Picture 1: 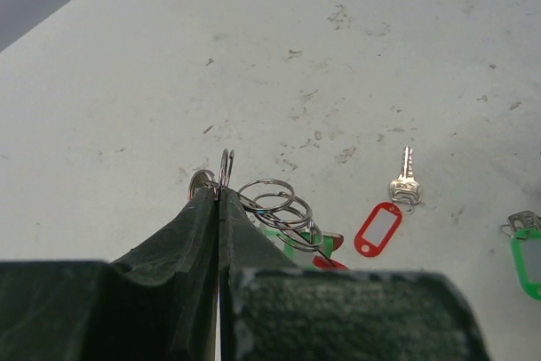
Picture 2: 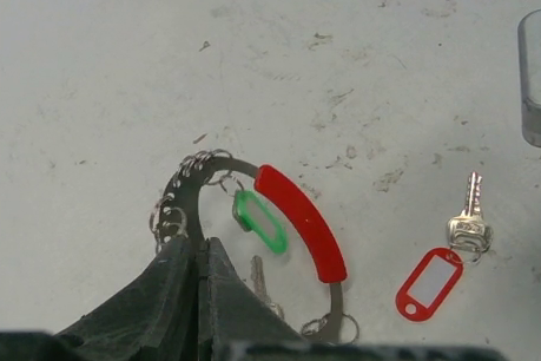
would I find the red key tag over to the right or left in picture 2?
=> right
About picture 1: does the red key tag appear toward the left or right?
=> right
